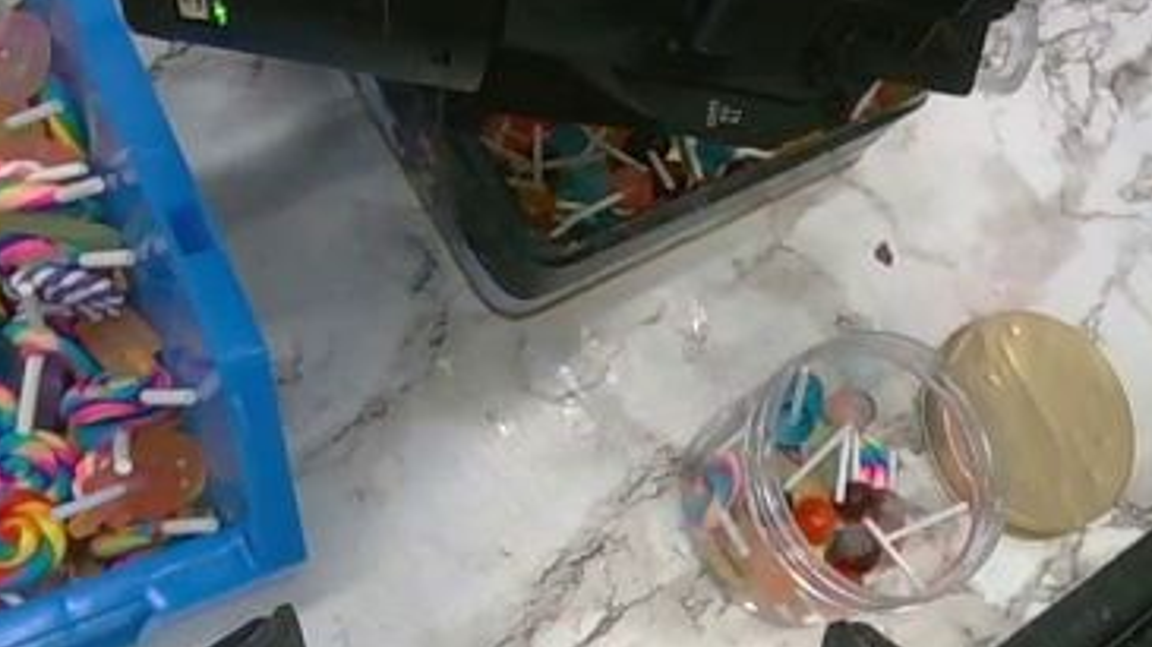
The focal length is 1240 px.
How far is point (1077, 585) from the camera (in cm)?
44.9
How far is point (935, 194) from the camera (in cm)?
46.8
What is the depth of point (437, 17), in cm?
19.4
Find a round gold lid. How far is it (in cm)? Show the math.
Location: (1043, 389)
Edges: (1007, 312), (1091, 523)
Size in the image = sqrt((1091 - 1007)**2 + (523 - 312)**2) = 227 px
Real size ~ 8.3 cm
Distance from the camera = focal length * real size / size in the image = 1240 * 8.3 / 227 = 45.3 cm
